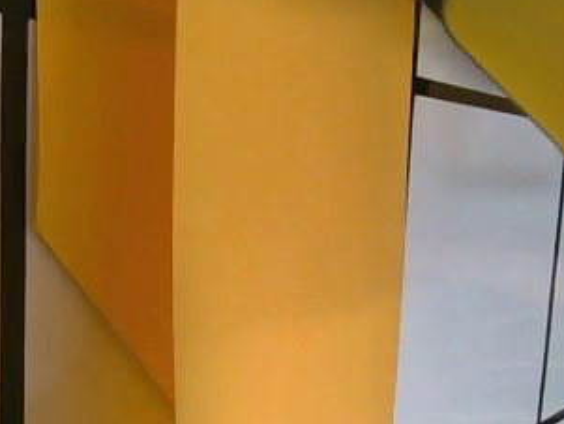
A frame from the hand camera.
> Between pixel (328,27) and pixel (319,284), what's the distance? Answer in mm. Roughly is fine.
46 mm.
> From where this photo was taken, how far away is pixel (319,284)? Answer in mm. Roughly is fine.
136 mm.
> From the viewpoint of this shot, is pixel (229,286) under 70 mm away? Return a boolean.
False
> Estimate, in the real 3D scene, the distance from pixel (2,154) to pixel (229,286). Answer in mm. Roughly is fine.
43 mm.
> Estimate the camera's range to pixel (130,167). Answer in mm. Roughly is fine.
103 mm.
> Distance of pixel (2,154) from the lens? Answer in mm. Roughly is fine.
90 mm.
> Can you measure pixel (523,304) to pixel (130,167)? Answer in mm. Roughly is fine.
164 mm.
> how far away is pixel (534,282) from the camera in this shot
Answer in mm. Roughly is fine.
239 mm.
